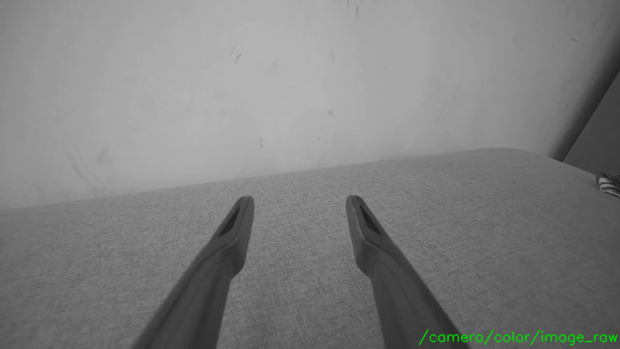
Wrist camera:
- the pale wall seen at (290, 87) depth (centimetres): 37
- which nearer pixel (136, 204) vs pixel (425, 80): pixel (136, 204)
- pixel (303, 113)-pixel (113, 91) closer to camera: pixel (113, 91)
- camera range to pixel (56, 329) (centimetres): 12
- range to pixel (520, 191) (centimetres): 24
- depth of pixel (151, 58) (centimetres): 29
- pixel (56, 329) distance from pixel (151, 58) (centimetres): 29
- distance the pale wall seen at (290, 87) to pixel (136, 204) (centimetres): 25
